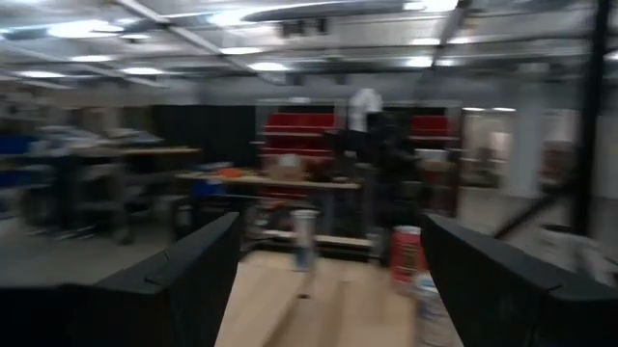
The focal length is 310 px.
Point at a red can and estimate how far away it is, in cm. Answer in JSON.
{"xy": [408, 265], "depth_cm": 60.0}
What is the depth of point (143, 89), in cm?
486.0
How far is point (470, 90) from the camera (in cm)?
448.9
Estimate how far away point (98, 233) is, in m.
3.56
